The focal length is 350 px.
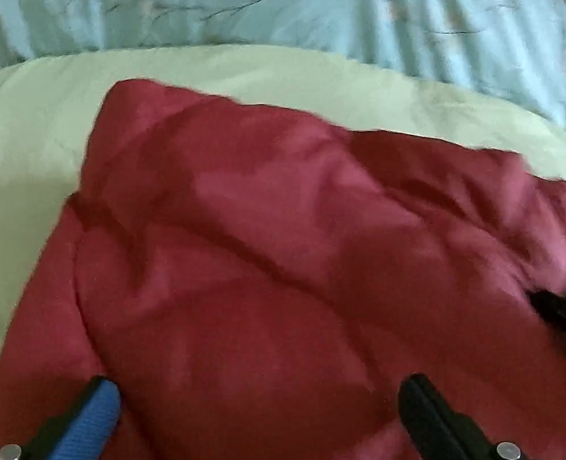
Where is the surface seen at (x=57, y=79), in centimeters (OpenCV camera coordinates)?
(-27.1, -19.6, 34.7)

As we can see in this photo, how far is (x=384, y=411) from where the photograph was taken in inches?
3.96

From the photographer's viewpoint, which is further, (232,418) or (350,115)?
(350,115)

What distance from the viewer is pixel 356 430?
9.6cm

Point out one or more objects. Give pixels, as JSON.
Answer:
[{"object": "dark red quilted padded garment", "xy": [284, 288]}]

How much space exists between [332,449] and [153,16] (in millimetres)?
525

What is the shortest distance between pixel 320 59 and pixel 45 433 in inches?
19.19

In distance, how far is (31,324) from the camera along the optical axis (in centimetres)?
10.0

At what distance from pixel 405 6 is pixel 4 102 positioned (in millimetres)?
512

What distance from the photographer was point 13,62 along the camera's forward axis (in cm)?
41.1

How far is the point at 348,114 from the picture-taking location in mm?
374

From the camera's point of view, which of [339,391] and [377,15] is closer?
[339,391]

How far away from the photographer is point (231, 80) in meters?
0.376

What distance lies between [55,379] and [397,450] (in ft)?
0.374

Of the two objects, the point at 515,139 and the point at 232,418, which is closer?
the point at 232,418

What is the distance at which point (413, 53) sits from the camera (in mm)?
423

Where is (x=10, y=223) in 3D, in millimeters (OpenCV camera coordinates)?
(-210, -12, 218)

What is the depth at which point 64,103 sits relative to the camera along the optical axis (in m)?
0.317
